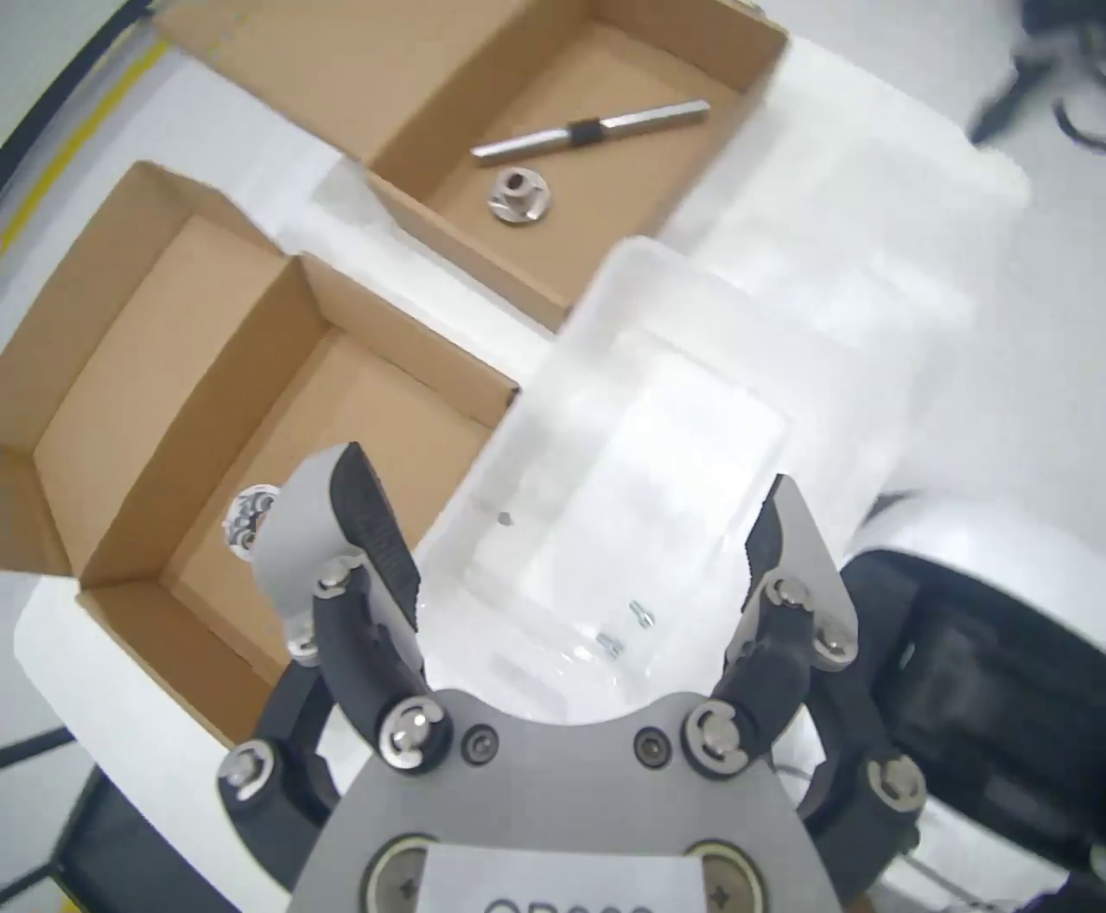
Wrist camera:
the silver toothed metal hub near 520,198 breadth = 5.3 centimeters
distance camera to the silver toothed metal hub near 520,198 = 37.2 centimeters
